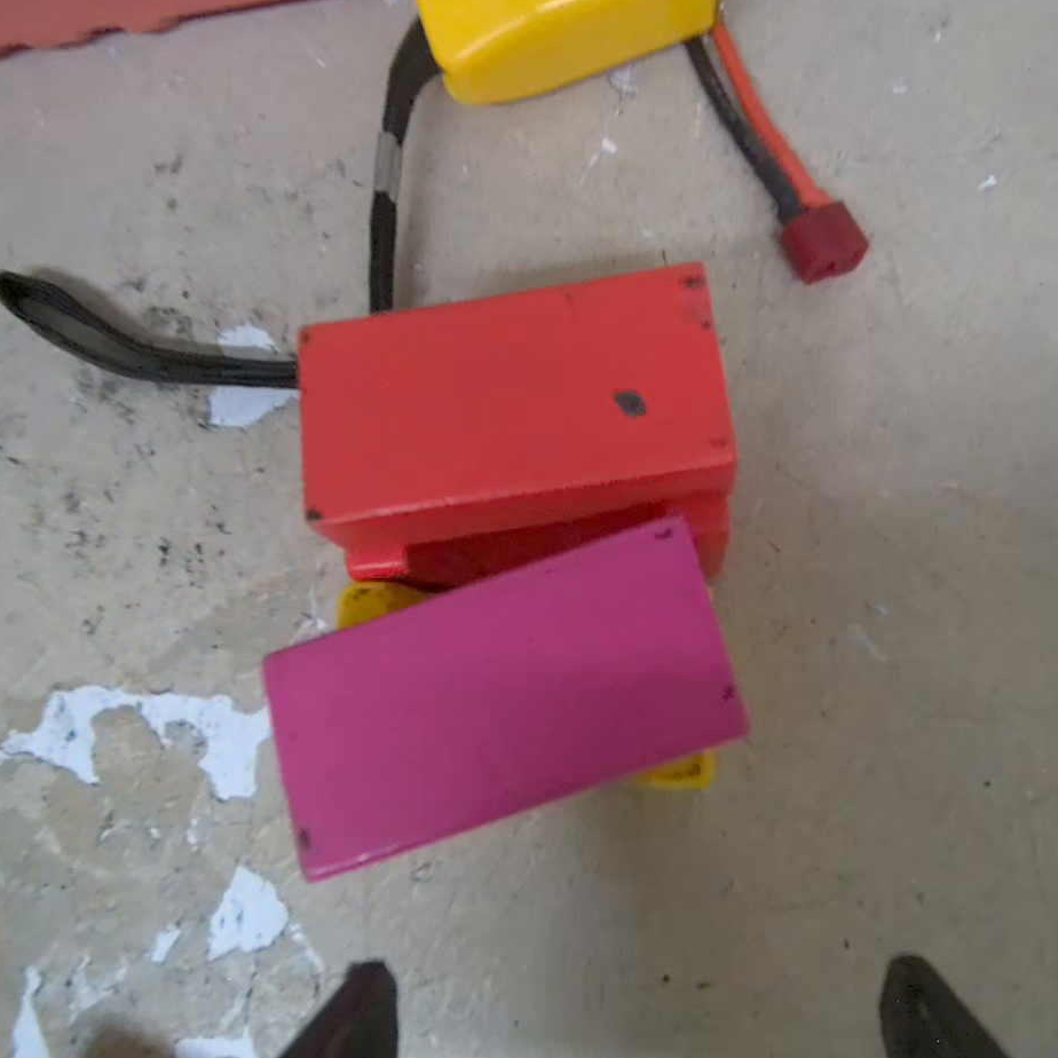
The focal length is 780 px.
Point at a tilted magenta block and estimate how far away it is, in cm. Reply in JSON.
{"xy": [502, 694], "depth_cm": 10.0}
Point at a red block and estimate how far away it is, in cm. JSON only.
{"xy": [513, 396], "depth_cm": 10.7}
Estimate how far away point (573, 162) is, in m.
0.16
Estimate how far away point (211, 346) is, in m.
0.16
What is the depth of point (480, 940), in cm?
13.7
